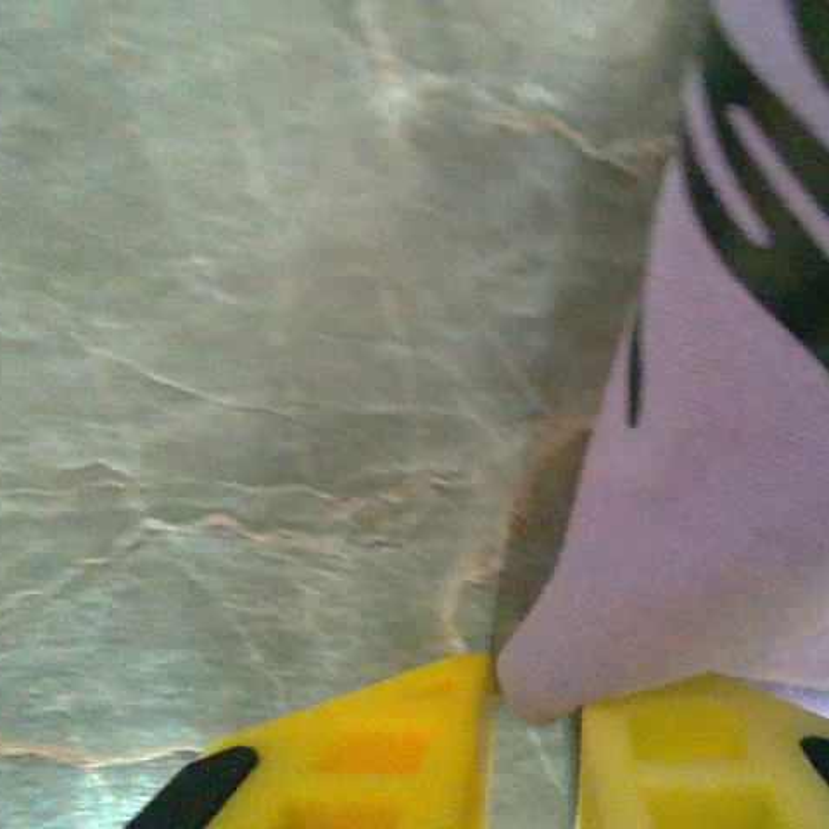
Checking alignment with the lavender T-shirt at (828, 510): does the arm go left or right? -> right
